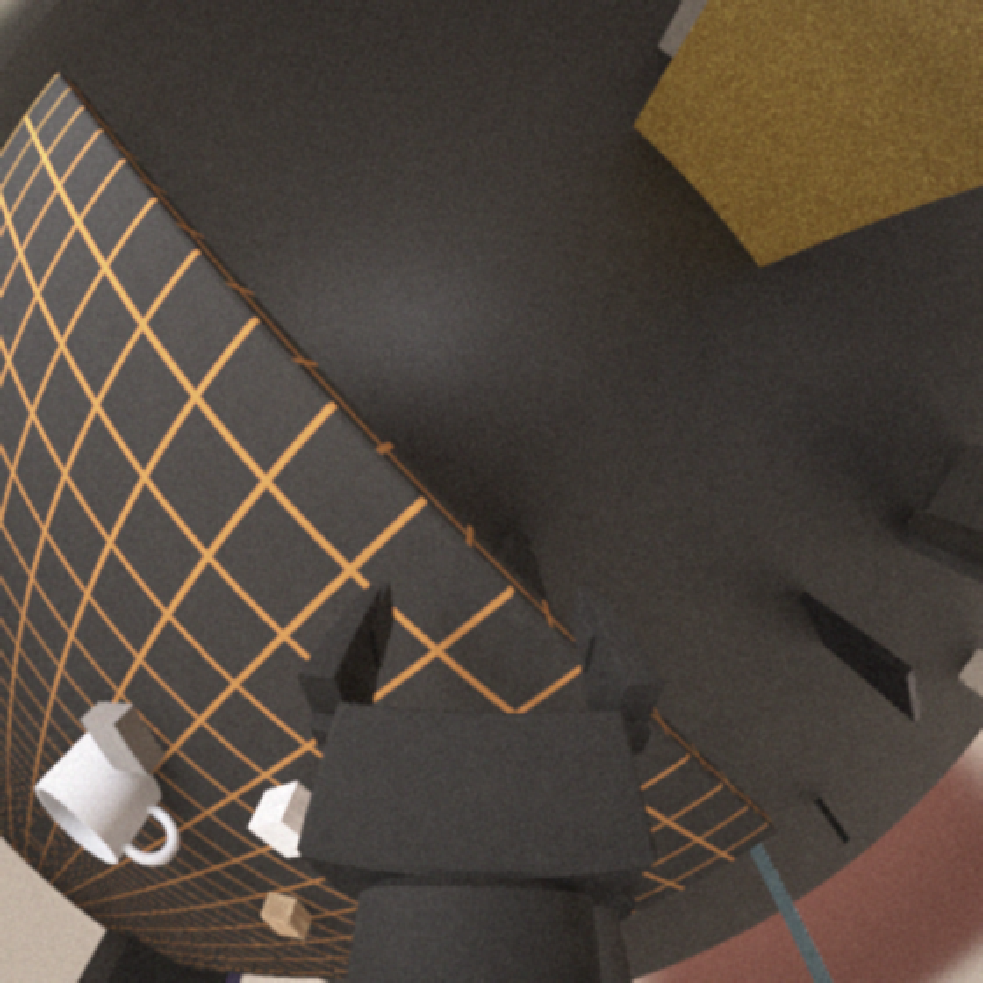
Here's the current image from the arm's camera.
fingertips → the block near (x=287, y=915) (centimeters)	38.8
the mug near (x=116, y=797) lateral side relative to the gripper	left
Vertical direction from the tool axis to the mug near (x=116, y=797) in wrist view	down
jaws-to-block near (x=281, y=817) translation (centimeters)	left by 11.5, down by 13.5, back by 4.5
